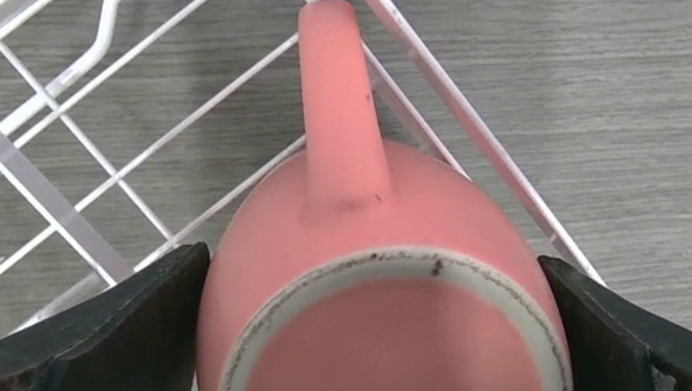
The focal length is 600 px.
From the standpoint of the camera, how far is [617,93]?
240mm

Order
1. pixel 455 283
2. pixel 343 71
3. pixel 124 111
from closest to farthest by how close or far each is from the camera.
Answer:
pixel 455 283
pixel 343 71
pixel 124 111

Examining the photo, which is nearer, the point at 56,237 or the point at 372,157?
the point at 372,157

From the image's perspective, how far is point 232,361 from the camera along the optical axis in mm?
88

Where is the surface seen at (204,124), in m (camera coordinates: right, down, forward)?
(-0.053, -0.027, 0.231)

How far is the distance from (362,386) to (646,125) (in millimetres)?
205

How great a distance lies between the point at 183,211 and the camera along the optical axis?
0.234m

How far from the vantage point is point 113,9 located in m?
0.196

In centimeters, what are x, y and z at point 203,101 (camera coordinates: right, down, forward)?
(-5.3, -3.5, 23.0)

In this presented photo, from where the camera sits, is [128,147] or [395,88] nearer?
[395,88]

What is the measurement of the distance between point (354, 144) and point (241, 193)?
5.44 inches

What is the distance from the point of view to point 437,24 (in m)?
0.232

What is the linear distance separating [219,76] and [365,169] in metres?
0.144

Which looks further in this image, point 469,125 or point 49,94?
point 49,94

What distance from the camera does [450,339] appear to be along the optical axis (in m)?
0.088

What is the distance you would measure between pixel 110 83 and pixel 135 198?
0.145ft

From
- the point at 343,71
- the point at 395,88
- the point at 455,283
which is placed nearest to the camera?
the point at 455,283

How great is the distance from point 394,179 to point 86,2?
0.556 ft

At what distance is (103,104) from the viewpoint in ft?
0.746

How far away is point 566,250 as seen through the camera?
0.136 meters

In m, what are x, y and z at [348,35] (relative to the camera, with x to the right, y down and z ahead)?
(0.001, -0.033, 0.126)

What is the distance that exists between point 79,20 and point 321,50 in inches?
5.57

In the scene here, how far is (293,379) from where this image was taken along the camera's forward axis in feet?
0.290
